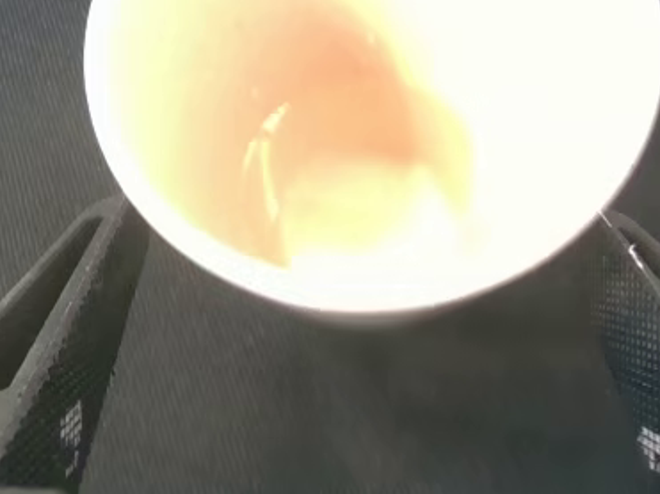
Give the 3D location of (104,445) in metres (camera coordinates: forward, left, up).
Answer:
(0.168, 0.066, -0.058)

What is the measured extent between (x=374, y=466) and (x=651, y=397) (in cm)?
8.6

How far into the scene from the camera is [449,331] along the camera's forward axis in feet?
0.564

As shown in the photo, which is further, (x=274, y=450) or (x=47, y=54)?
(x=47, y=54)

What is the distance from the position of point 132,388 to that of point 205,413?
0.024 metres

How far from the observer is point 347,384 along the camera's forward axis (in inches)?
6.67

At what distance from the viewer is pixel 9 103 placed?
0.202m

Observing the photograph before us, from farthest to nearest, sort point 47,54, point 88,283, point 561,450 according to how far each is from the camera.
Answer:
point 47,54 > point 561,450 > point 88,283

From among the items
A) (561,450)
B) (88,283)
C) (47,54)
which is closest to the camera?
(88,283)

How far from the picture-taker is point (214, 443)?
0.546 feet

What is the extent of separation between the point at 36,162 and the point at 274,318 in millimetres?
100

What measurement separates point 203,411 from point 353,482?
0.047 m

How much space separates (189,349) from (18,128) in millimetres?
102

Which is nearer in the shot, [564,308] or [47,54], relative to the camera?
[564,308]

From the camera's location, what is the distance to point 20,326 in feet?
0.294

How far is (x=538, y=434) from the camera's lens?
163mm

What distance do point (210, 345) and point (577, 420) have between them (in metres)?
0.108

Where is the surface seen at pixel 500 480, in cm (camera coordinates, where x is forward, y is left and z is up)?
(16.0, -4.7, -6.4)

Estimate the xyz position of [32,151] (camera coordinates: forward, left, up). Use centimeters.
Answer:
(19.6, 10.3, 3.3)

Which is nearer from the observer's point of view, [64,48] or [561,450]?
[561,450]

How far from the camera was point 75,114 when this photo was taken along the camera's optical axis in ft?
0.654

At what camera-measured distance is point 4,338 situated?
0.087m

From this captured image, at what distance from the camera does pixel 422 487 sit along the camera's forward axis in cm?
16.1
